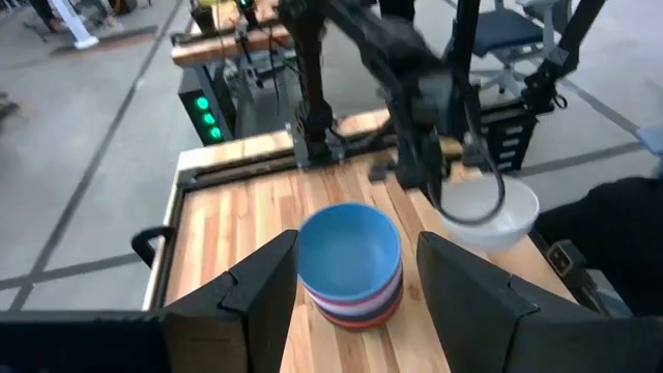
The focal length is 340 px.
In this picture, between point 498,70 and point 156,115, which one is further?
point 156,115

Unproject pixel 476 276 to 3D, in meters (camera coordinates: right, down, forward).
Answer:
(0.031, 0.019, 0.072)

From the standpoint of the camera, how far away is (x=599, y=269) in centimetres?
89.7

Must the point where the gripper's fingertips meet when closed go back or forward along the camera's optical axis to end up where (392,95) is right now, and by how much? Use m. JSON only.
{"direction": "forward", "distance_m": 0.343}

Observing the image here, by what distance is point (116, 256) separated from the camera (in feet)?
6.346

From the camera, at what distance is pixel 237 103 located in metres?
2.899

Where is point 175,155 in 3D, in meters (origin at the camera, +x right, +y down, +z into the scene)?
(-1.225, -0.261, 2.590)

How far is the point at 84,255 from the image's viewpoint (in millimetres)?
1973

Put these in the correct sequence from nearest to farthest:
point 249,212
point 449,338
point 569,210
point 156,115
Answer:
1. point 449,338
2. point 249,212
3. point 569,210
4. point 156,115

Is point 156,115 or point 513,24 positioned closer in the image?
point 513,24

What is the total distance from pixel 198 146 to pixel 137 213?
709 millimetres

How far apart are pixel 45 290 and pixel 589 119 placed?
351.7 centimetres

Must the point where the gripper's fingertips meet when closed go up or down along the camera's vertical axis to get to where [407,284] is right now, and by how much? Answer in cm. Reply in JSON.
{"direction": "down", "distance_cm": 15.7}

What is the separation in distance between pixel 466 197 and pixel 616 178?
1893 millimetres

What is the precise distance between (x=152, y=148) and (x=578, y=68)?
11.675 feet

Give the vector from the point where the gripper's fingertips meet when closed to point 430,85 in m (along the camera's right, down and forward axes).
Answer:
(0.116, -0.155, 0.329)

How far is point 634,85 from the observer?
97.53 inches

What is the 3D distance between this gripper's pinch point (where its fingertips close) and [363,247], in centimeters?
40.7

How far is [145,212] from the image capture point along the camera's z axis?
85.31 inches

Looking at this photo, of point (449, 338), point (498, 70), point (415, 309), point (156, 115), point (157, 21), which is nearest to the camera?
point (449, 338)

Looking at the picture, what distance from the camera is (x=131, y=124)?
120.09 inches

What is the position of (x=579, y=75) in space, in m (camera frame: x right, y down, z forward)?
(1.984, -0.924, 2.679)

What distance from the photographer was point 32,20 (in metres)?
5.589

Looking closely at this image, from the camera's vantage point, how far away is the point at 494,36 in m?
2.073

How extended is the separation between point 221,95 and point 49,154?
186.3 cm

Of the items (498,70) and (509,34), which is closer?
(509,34)

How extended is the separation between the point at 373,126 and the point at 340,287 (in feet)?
1.912
